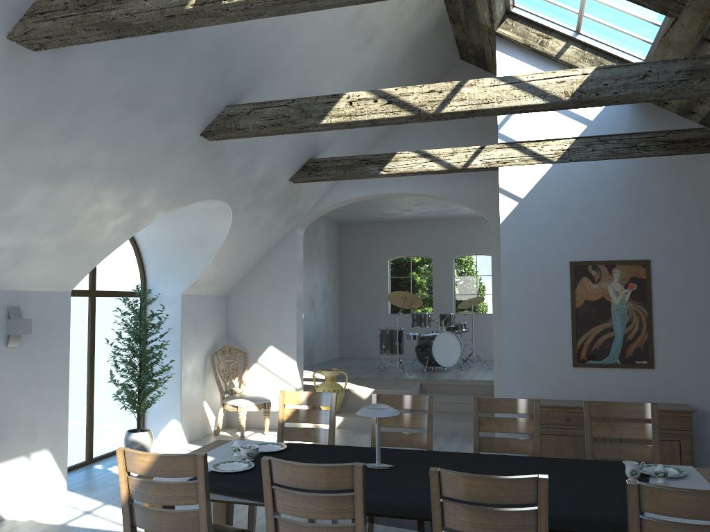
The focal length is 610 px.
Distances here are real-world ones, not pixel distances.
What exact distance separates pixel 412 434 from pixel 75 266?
323 cm

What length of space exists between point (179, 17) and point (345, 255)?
10.6 m

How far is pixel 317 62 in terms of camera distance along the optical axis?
5549mm

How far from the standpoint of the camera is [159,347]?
6.74 m

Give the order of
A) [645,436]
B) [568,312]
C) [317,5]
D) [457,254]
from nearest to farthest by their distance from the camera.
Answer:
[317,5] → [645,436] → [568,312] → [457,254]

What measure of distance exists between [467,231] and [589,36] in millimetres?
6949

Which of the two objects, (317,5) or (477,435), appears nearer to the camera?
(317,5)

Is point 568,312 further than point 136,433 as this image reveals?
No

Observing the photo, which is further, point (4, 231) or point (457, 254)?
point (457, 254)

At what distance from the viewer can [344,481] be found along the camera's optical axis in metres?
2.60

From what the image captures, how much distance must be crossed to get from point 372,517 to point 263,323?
5.58 m

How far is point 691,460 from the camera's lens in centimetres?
545

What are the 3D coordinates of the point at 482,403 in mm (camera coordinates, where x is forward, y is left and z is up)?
(4394, -909, -984)

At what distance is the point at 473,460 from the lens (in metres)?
3.66

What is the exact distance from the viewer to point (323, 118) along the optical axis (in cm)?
485

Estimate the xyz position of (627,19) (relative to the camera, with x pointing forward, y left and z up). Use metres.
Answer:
(5.38, -2.39, 2.16)

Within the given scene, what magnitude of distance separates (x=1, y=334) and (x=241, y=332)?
12.5ft

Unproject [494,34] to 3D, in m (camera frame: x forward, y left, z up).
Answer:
(6.48, -1.47, 2.44)

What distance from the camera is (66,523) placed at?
15.6 feet

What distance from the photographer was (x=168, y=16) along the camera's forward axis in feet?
9.93

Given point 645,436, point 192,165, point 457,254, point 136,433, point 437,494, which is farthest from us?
point 457,254

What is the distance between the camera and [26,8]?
3.20m

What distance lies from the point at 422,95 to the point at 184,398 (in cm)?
476
